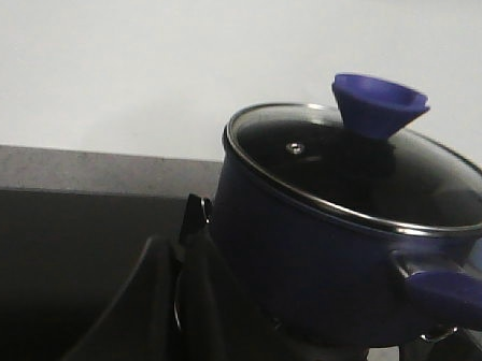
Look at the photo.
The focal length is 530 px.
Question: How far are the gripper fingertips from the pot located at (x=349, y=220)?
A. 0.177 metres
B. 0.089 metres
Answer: A

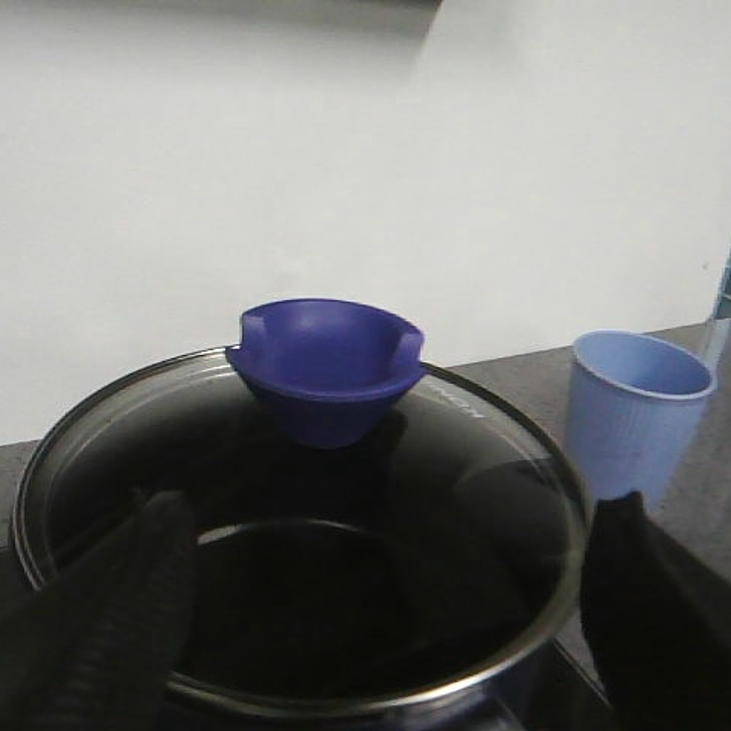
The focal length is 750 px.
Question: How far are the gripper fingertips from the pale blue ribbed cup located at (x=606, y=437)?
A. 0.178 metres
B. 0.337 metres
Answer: B

